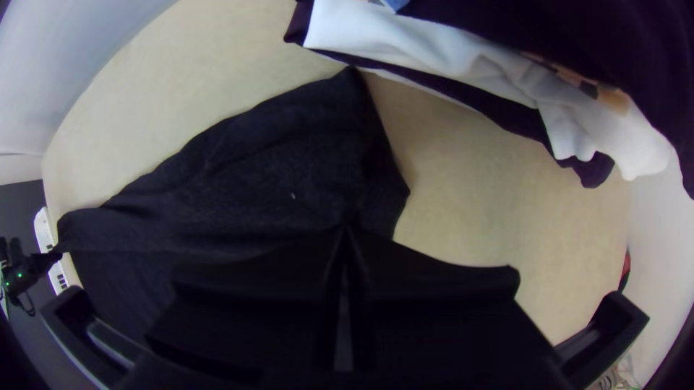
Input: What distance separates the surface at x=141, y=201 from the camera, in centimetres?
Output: 19.6 cm or so.
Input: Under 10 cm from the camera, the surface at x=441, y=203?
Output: no
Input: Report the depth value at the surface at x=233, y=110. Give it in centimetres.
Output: Somewhere near 19.7 cm.
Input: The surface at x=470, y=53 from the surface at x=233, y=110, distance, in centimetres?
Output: About 18.7 cm, straight-line.
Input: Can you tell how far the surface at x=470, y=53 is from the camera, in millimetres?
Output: I'd estimate 87 mm.
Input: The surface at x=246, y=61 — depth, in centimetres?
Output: Close to 19.4 cm.
